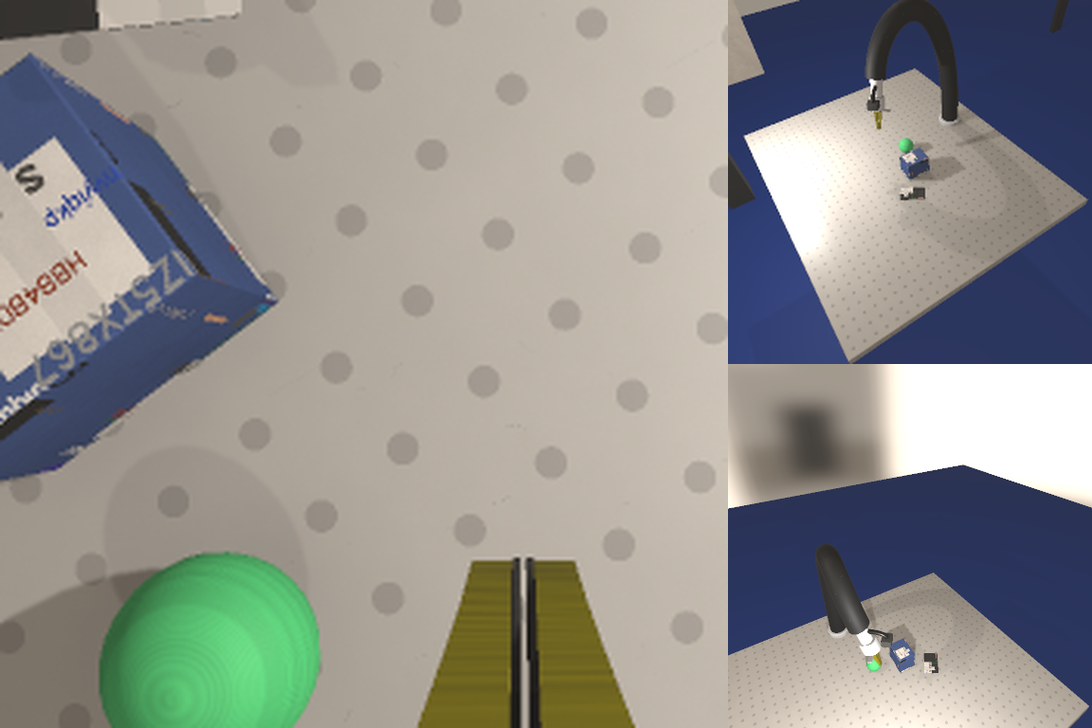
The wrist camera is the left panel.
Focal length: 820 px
deeper of the ball at (208, 664) and point (35, 17): point (35, 17)
deeper of point (444, 107) and the box at (4, 286): point (444, 107)
point (370, 552) camera distance: 26 centimeters
viewer distance to point (206, 10): 27 centimeters
Distance (the ball at (208, 664), point (35, 17)): 21 centimeters
range to point (348, 611): 26 centimeters
